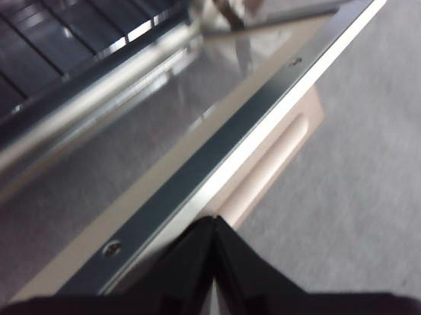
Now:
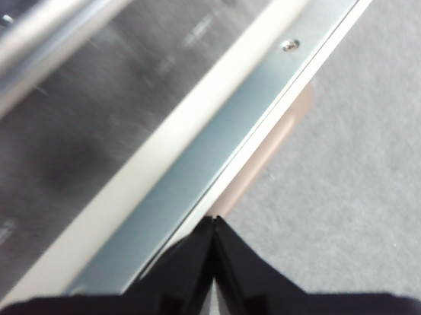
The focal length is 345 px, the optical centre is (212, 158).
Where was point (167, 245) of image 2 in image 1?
moved
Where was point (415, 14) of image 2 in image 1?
[377, 115]
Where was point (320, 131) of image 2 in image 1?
[308, 200]
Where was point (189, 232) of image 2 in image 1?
moved
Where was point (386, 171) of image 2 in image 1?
[357, 238]
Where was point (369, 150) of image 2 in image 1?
[345, 219]
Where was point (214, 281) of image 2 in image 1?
on the gripper
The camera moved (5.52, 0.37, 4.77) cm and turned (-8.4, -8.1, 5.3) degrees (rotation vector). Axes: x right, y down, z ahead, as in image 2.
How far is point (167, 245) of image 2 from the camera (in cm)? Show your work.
Same point in image 1: it moved, so can't triangulate
Depth by eye ≈ 11.1 cm
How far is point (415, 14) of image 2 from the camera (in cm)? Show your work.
Same point in image 1: (377, 115)
Lens distortion: small
Corrected for the turn = (377, 115) rotated by (8.4, 8.1, -5.3) degrees = (441, 37)
Parallax in x = 441 − 415 = 26 px
Pixels from centre = 441 − 212 = 229 px
Depth = (focal length × move right − pixels from centre × move ahead) / parallax = (345 × 5.52 − 229 × 4.77) / 26 = (1904.4 − 1092.33) / 26 = 812.07 / 26 = 31.2 cm
